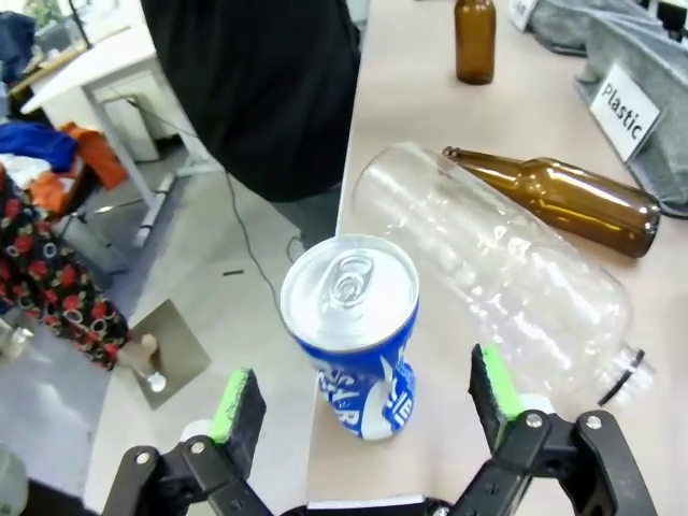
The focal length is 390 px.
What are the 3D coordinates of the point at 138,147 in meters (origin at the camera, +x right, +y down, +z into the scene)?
(-1.241, -0.694, 2.038)

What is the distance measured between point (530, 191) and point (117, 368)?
5.014ft

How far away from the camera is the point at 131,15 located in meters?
1.336

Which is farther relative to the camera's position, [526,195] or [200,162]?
[200,162]

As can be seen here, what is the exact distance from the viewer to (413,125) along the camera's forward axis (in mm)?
418

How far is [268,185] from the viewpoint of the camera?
61.3cm

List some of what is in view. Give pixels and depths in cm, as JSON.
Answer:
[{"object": "blue can", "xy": [349, 334], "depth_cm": 13.3}]

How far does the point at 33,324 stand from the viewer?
58.60 inches

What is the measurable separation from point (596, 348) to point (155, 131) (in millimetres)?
2370

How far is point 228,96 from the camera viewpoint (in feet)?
1.603

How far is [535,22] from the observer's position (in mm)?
523

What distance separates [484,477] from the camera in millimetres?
73

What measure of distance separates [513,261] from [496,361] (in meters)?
0.103

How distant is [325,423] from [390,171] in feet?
0.566

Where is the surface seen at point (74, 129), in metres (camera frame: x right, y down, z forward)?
(-1.222, -0.606, 1.387)

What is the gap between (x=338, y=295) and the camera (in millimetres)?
144

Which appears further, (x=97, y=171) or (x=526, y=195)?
(x=97, y=171)

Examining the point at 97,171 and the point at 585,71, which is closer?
the point at 585,71
